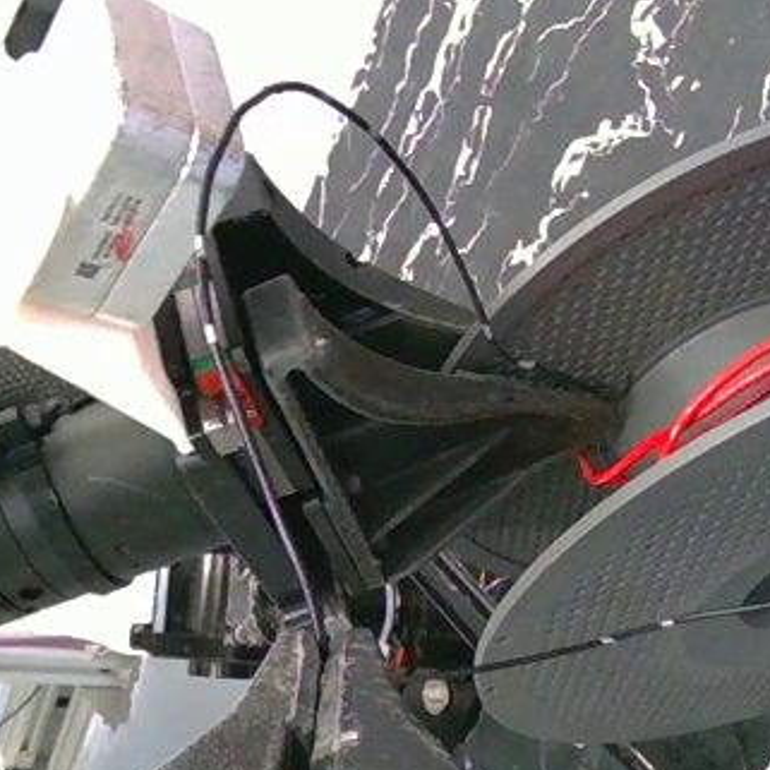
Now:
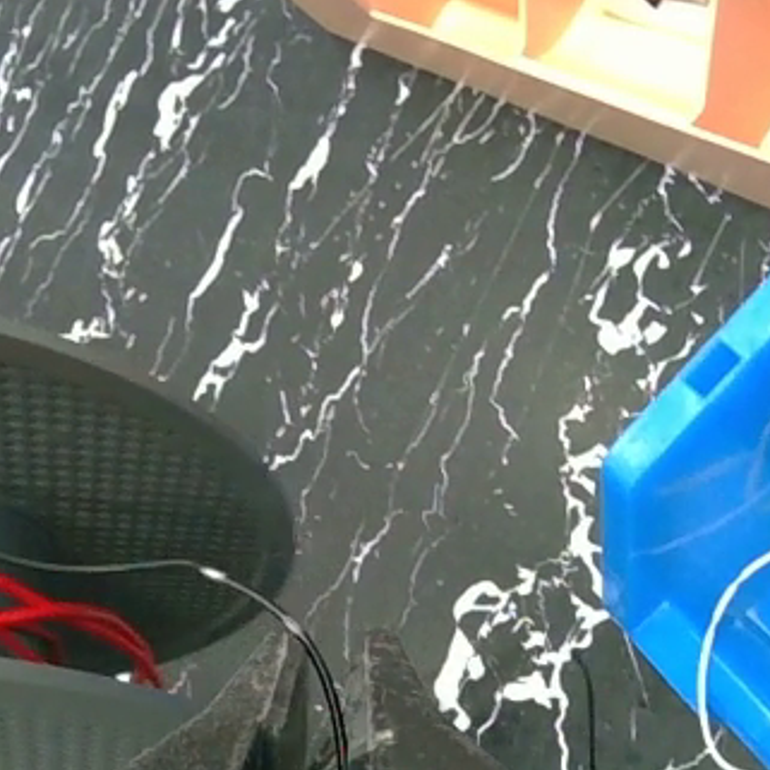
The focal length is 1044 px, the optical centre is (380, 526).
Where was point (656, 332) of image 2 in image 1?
out of view
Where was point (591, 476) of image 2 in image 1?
out of view
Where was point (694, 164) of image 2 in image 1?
out of view
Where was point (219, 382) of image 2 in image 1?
out of view
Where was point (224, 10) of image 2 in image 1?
out of view
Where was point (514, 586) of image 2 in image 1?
out of view
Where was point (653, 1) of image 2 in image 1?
out of view
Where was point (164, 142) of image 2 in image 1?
out of view
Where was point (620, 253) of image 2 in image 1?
out of view
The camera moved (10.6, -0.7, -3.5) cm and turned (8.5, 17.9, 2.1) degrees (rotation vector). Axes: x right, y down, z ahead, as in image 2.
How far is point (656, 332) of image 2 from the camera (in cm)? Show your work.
In image 1: out of view, so can't triangulate
Depth ≈ 36.0 cm
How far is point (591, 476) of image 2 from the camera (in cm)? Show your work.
In image 1: out of view, so can't triangulate
Depth ≈ 36.3 cm
